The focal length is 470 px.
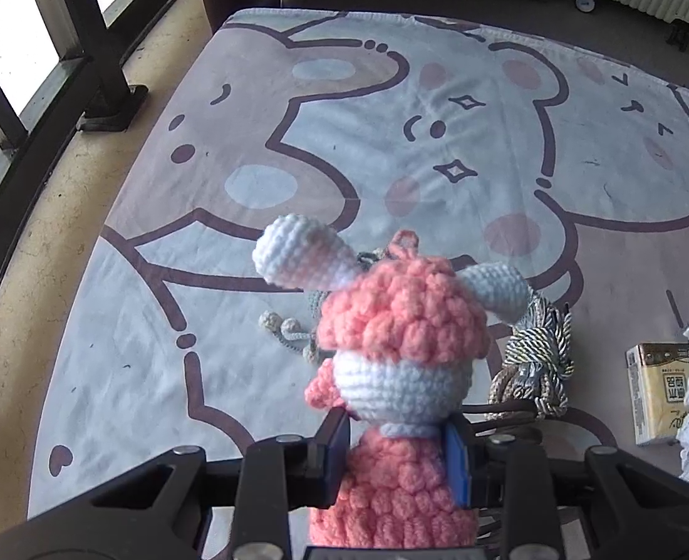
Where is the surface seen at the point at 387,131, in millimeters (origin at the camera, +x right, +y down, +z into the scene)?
(38, -140, 423)

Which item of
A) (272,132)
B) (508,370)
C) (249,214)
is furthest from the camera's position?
(272,132)

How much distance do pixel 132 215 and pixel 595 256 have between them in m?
0.41

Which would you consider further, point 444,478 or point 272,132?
point 272,132

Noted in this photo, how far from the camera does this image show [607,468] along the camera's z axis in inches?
3.06

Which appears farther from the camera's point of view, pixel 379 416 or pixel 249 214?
pixel 249 214

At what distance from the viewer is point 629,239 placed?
365mm

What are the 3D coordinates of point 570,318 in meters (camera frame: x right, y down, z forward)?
(0.157, 0.026, 0.298)

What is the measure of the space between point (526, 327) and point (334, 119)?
26.4cm

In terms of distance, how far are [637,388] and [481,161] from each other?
237 mm

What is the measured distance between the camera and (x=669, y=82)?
1.568ft

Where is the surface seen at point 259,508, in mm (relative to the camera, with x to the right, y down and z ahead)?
(-15, 38, 72)

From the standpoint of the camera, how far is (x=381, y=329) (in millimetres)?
130

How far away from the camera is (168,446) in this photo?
296 mm

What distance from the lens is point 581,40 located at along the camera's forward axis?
0.83 metres

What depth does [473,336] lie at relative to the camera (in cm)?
13.2

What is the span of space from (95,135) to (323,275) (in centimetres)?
52.7

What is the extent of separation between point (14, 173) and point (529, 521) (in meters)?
0.48

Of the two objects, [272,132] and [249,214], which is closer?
[249,214]

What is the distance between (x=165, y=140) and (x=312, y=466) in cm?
42.0

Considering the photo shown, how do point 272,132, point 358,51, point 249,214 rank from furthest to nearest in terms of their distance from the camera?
point 358,51
point 272,132
point 249,214

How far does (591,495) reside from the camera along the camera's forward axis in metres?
0.08

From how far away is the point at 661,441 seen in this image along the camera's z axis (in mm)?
269
